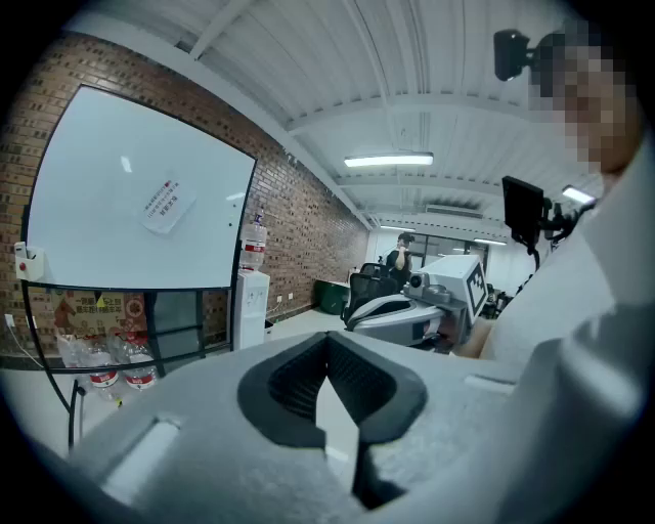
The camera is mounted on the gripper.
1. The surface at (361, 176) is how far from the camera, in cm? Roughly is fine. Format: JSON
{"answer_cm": 295}
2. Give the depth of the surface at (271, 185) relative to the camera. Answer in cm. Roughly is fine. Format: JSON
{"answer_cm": 171}
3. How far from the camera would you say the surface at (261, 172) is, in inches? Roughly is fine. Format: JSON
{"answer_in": 60}
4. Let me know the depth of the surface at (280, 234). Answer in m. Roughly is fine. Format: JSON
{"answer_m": 2.00}
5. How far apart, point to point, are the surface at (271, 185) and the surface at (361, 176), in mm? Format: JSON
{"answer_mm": 2045}
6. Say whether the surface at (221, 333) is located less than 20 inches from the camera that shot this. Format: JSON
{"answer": false}
